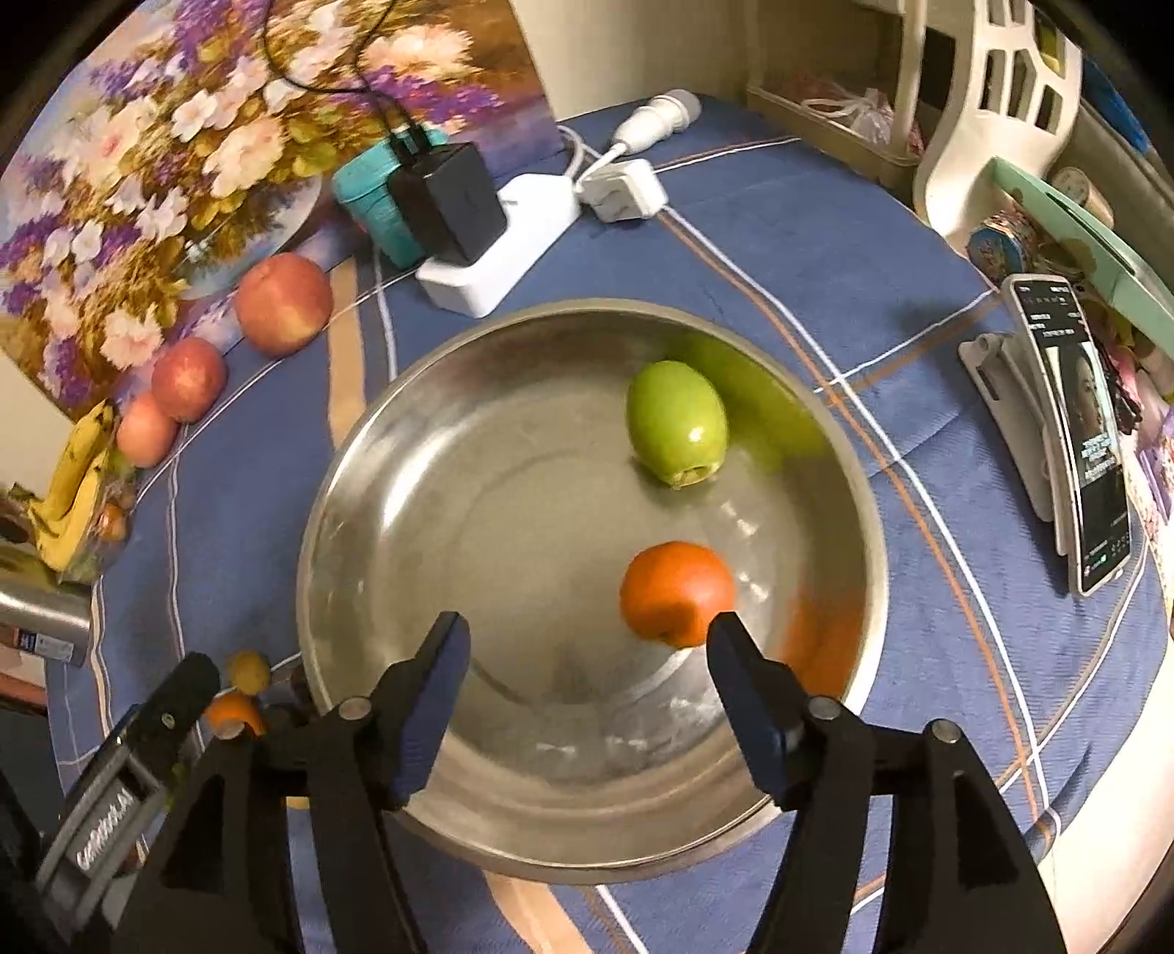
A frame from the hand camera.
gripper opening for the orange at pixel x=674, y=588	4 cm
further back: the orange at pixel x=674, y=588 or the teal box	The teal box
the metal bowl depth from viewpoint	20 cm
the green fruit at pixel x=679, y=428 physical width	4 cm
